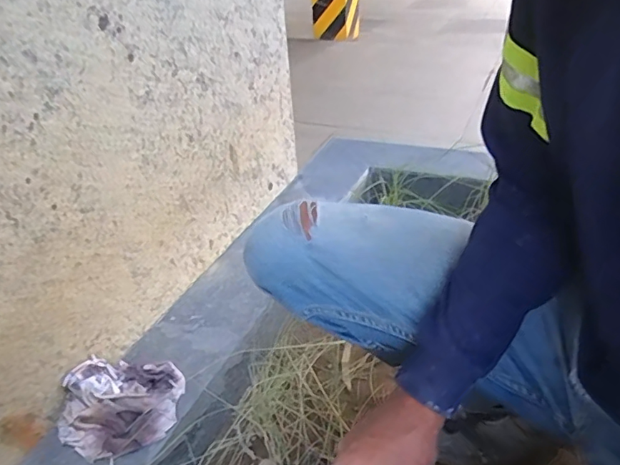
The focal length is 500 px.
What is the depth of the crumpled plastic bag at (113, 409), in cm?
64.4
